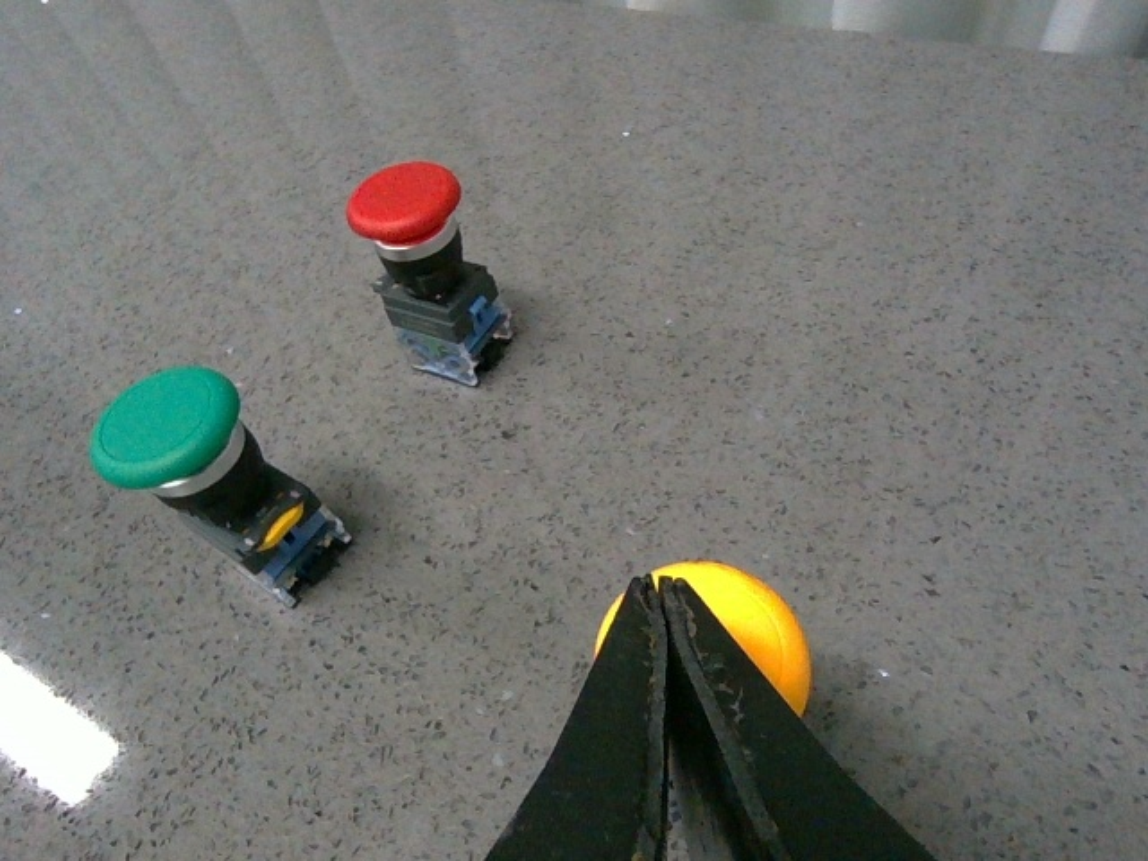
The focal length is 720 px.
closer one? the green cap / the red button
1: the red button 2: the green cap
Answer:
2
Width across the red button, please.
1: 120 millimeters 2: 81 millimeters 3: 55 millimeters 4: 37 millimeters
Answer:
4
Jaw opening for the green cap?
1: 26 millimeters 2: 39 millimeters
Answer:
2
